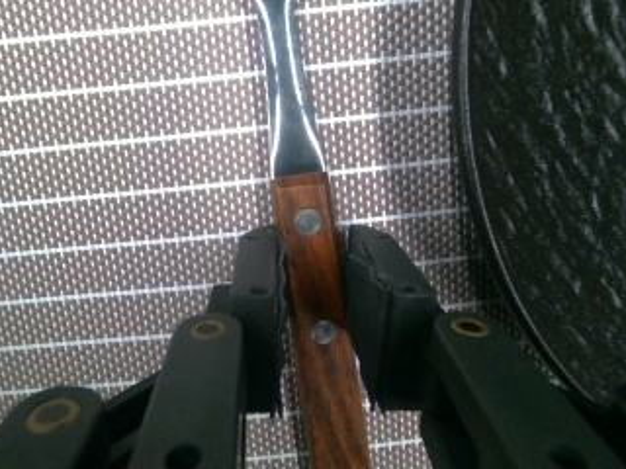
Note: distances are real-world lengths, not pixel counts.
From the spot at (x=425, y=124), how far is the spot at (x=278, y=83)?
about 3.8 cm
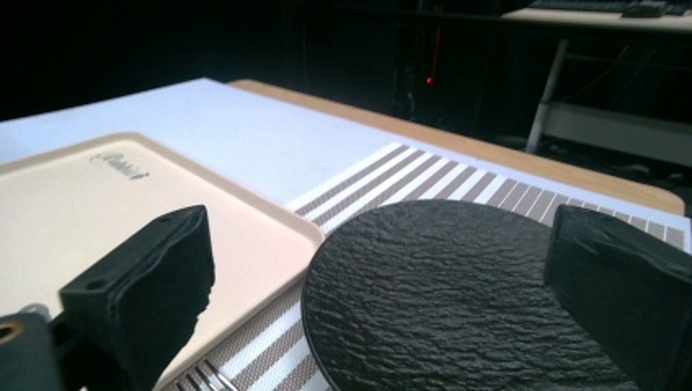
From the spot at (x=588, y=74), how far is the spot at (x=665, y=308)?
about 168.4 cm
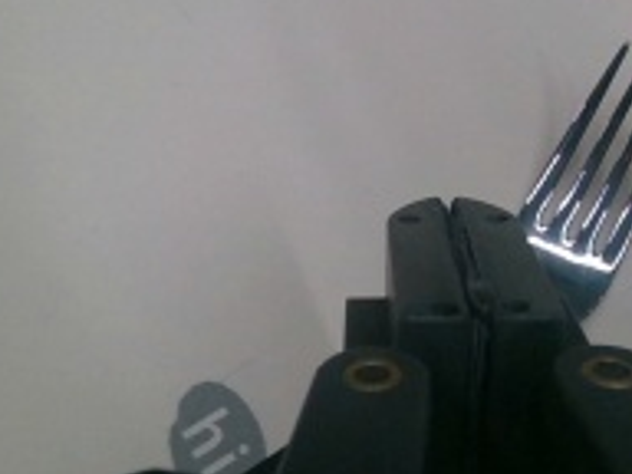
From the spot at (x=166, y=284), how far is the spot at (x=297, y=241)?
about 3.0 cm
